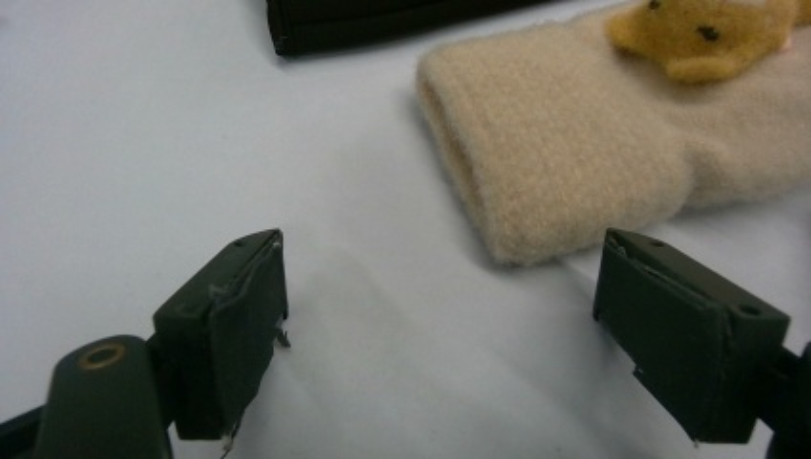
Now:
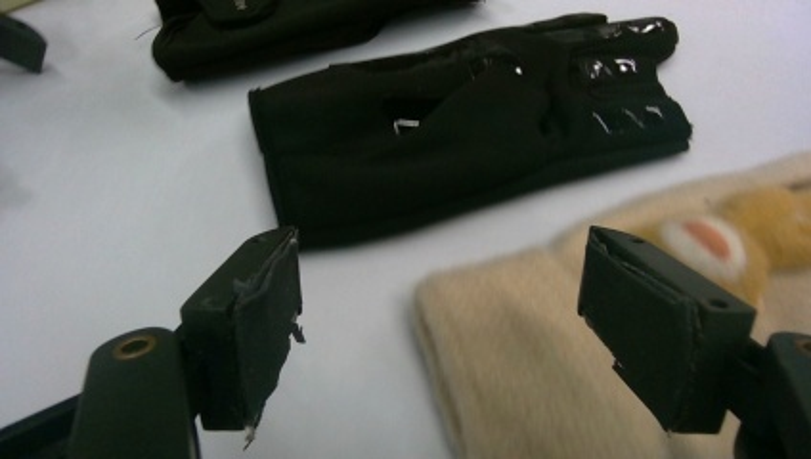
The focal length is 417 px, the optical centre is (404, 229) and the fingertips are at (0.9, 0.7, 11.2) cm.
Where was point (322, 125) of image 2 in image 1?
out of view
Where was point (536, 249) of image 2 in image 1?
[548, 24]
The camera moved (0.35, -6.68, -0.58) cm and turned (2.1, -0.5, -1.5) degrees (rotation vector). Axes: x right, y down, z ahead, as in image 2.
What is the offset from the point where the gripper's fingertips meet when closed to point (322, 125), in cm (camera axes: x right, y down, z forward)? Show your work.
Same point in image 1: out of view, so can't triangulate
Depth ~ 16.8 cm
Right of the camera = (x - centre x) * depth / focal length = (322 - 404) * 16.8 / 417 = -3.3 cm
Down from the camera = (y - centre y) * depth / focal length = (125 - 229) * 16.8 / 417 = -4.2 cm
Offset = (right, down, depth) - fingertips = (-3.3, -4.2, 16.8) - (0.9, 0.7, 11.2) = (-4.2, -4.9, 5.6) cm
If I closed now, would that point be between the fingertips? no
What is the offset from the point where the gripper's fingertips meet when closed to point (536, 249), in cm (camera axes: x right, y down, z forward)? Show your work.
Same point in image 1: (548, 24)
Lens distortion: small
Without the rotation = (548, 24) rotated by (-2.1, 0.5, 1.5) degrees = (555, 46)
Shift in y = 46 - 249 = -203 px
Pixels from centre = 46 - 229 = -183 px
Depth = (focal length * move down - pixels from centre * move ahead) / shift = (417 * (-6.68) - (-183) * (-0.58)) / (-203) = (-2785.56 - 106.14) / (-203) = -2891.7 / (-203) = 14.2 cm
Right of the camera = (x - centre x) * depth / focal length = (536 - 404) * 14.2 / 417 = 4.5 cm
Down from the camera = (y - centre y) * depth / focal length = (249 - 229) * 14.2 / 417 = 0.7 cm
Offset = (right, down, depth) - fingertips = (4.5, 0.7, 14.2) - (0.9, 0.7, 11.2) = (3.6, 0.0, 3.0) cm
If I closed now, would that point be between the fingertips? no
